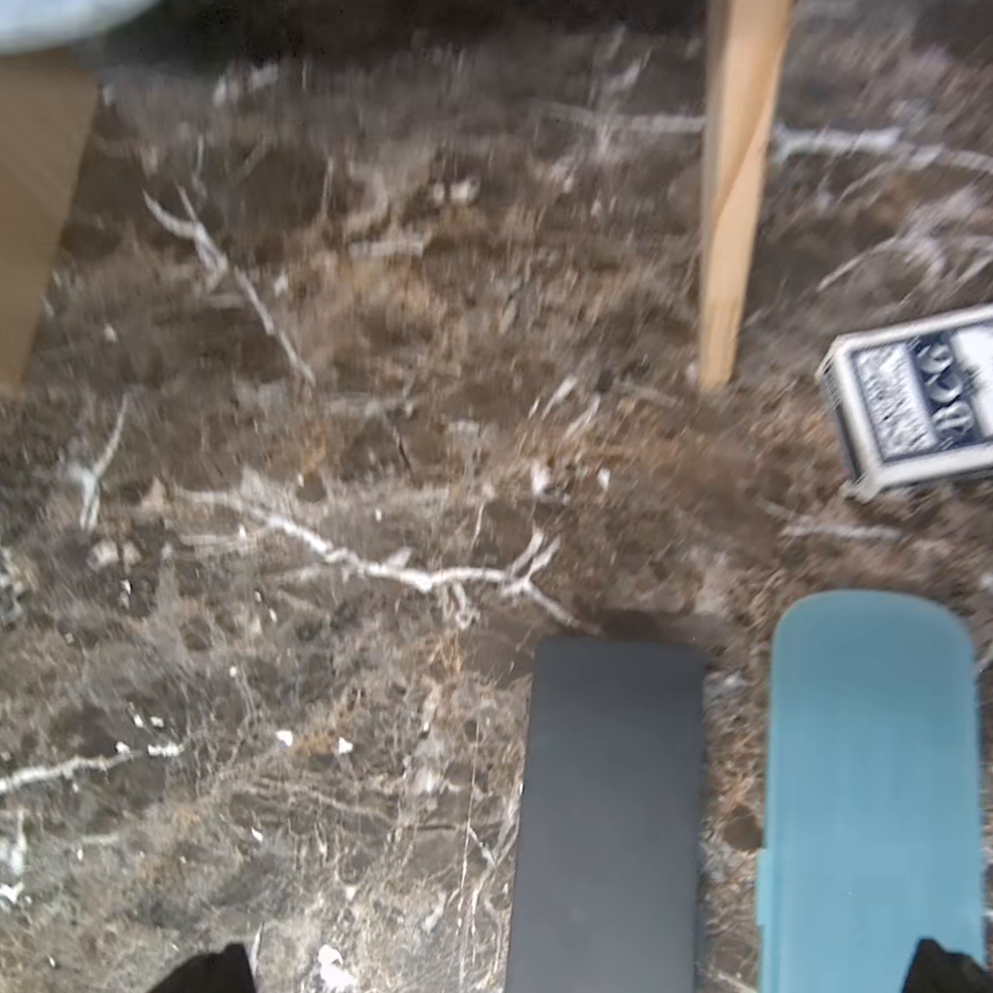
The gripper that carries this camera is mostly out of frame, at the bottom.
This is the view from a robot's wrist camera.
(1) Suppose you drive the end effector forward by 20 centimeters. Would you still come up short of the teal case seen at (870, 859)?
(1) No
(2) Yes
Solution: 1
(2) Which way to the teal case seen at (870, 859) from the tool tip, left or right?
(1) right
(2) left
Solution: 1
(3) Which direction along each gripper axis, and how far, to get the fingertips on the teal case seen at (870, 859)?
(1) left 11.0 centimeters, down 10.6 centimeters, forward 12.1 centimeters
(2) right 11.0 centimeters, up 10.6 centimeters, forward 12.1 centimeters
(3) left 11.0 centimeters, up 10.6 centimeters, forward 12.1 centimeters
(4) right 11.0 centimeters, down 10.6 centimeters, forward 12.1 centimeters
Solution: 4
